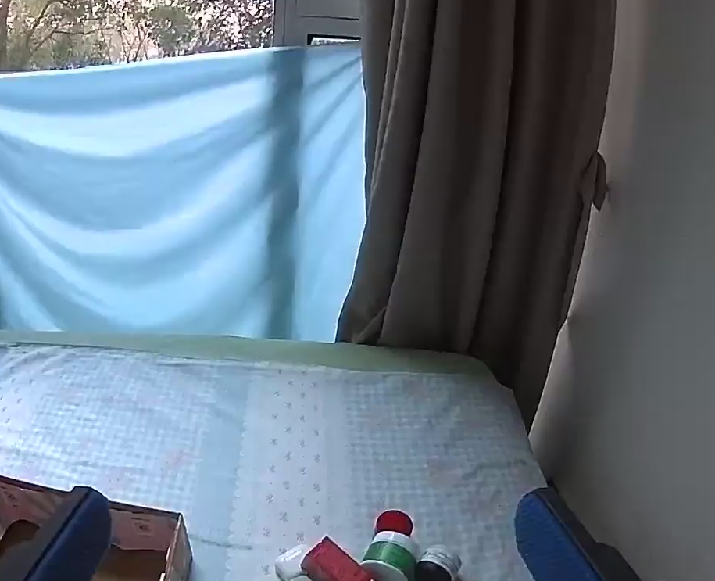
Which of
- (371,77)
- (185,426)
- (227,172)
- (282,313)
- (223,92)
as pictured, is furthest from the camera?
(282,313)

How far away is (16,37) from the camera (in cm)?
88.4

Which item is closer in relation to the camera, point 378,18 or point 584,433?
point 378,18

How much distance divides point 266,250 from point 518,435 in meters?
0.73

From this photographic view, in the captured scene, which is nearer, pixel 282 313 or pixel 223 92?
pixel 223 92

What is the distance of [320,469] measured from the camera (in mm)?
724

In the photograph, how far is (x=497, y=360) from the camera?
109.2 centimetres

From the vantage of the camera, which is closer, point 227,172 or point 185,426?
point 185,426

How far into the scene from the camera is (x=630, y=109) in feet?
2.44

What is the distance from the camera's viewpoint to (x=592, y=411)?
85.2cm

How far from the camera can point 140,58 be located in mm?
958

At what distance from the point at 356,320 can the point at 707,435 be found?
0.77 meters

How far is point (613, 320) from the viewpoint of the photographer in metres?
0.82

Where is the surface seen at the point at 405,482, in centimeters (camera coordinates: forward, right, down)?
(71.7, 8.0, 30.2)

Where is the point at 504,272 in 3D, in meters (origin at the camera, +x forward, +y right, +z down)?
(1.012, 0.321, -0.045)

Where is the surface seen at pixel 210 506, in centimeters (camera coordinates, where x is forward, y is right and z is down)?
(63.4, -21.6, 31.8)

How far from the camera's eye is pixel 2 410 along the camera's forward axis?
2.390 feet

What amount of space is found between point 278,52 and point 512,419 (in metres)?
0.91

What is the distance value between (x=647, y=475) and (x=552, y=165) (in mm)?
606

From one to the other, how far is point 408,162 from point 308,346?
0.44 meters

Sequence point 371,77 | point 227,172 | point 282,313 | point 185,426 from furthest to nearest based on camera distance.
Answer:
1. point 282,313
2. point 227,172
3. point 371,77
4. point 185,426

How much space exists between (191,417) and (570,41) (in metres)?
1.01

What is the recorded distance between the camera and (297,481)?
2.293 feet
